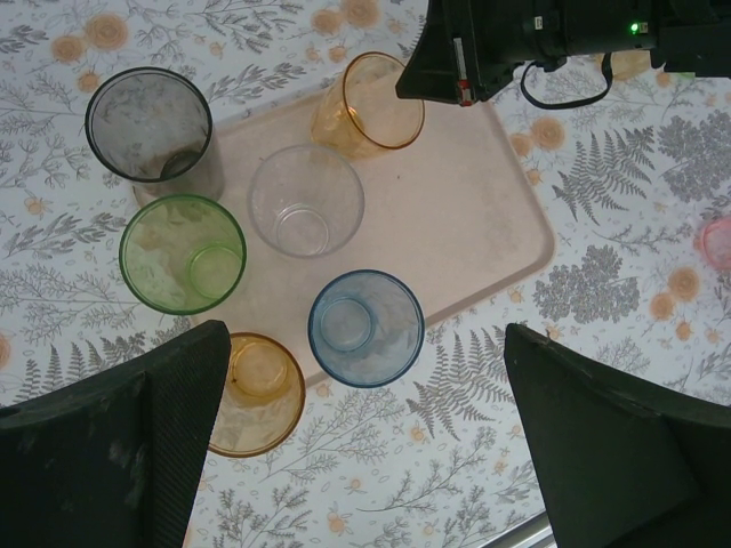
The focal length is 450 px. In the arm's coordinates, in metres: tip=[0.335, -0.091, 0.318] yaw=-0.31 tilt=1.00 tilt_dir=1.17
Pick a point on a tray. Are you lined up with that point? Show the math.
Tray: at (455, 225)
Spot straight below the gripper: (325, 332)
Gap right in the image ≈ 0.138 m
Gap up in the image ≈ 0.113 m
Image right, in the arm's axes = (cos(yaw), sin(yaw)) = (cos(-0.31), sin(-0.31)) = (0.952, -0.305)
Image up, in the arm's axes = (-sin(yaw), cos(yaw)) = (0.305, 0.952)
Move = gap right * image right + gap up * image up = 0.138 * (0.952, -0.305) + 0.113 * (0.305, 0.952) = (0.166, 0.065) m
Goal = tip + move = (0.335, -0.091) + (0.166, 0.065) = (0.501, -0.026) m
Length of the move = sqrt(0.166^2 + 0.065^2) = 0.178 m
Lined up (within 0.02 m)? 0.178 >= 0.02, so no
